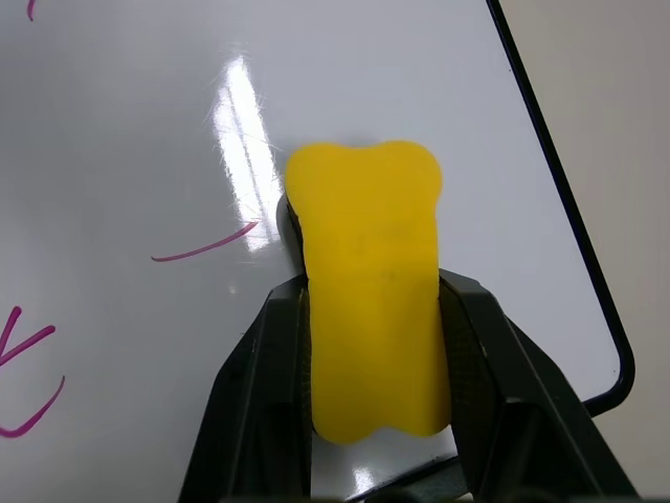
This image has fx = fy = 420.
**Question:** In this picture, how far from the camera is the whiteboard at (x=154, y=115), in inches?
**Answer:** 4.2

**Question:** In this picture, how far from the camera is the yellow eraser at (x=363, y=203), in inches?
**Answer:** 3.6

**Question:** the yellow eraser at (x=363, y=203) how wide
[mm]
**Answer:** 27

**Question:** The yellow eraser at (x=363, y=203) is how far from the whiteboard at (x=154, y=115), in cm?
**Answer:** 6.1

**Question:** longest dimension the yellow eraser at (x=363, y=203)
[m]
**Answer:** 0.061

